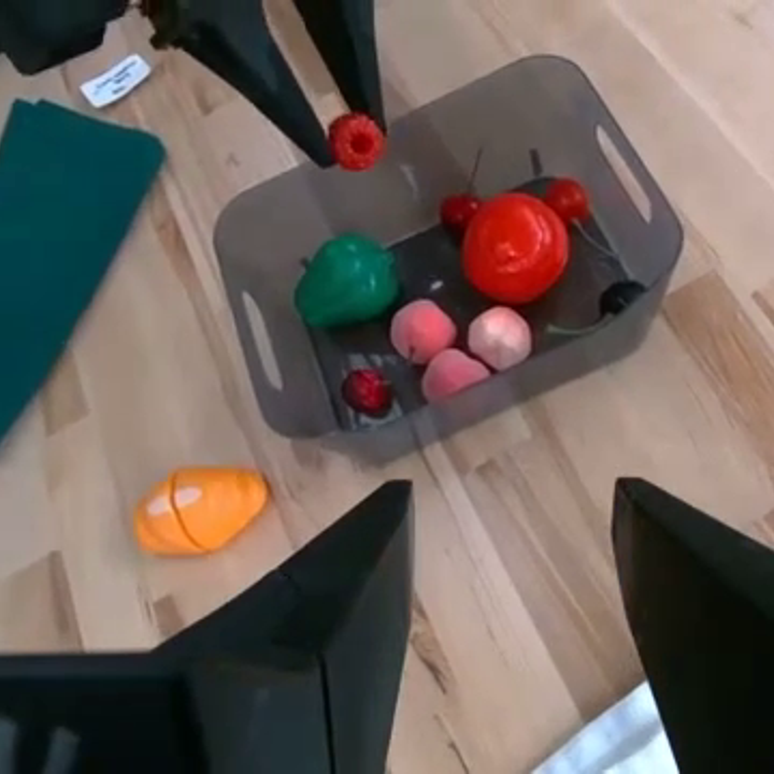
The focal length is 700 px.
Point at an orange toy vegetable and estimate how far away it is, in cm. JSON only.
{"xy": [517, 233], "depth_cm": 34.7}
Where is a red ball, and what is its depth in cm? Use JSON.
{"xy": [353, 132], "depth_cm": 28.5}
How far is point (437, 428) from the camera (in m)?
0.345
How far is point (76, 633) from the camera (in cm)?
37.1
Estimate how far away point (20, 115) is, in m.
0.494
